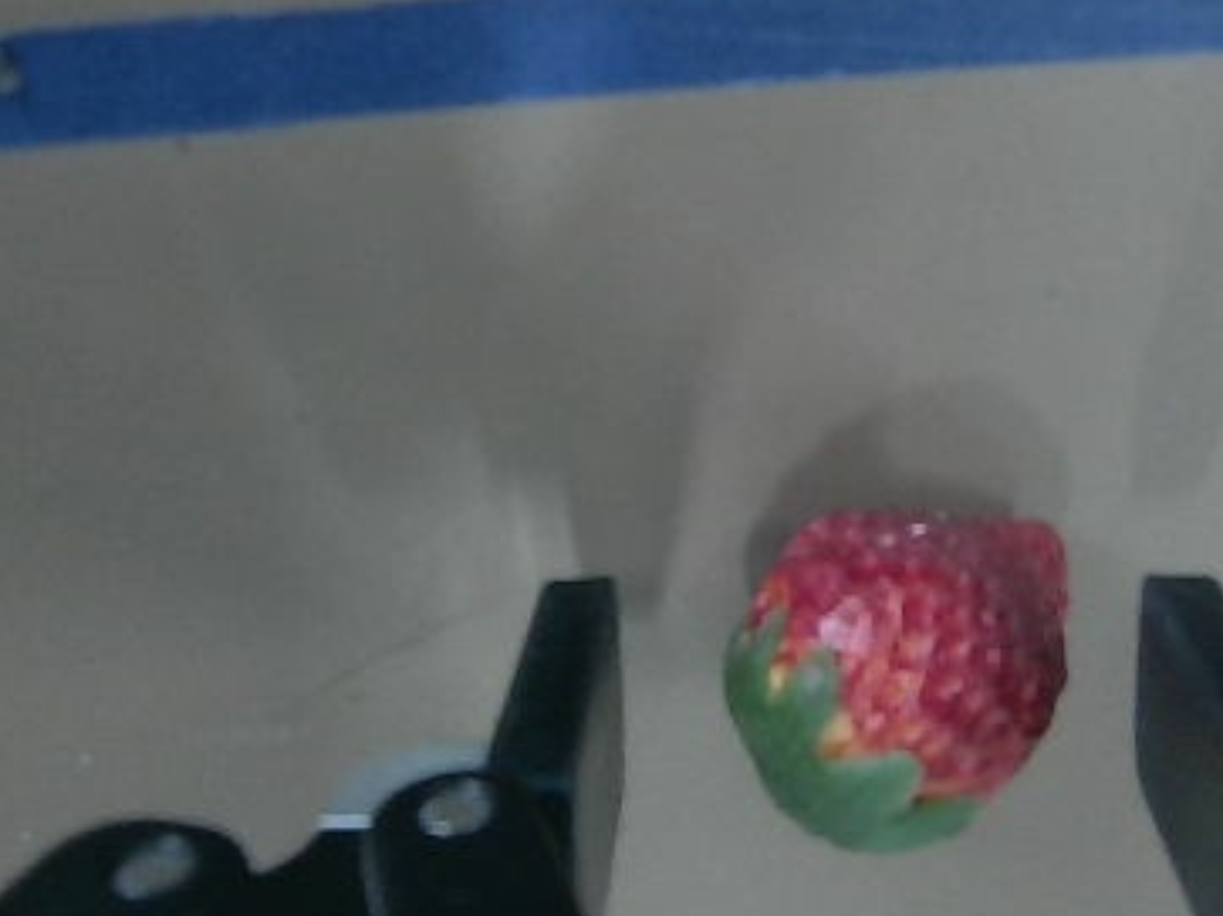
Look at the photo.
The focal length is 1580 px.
Determine the physical width of the strawberry. Roughly is fine.
approximately 0.03 m
Depth to the strawberry, please. Roughly is fine.
approximately 0.14 m
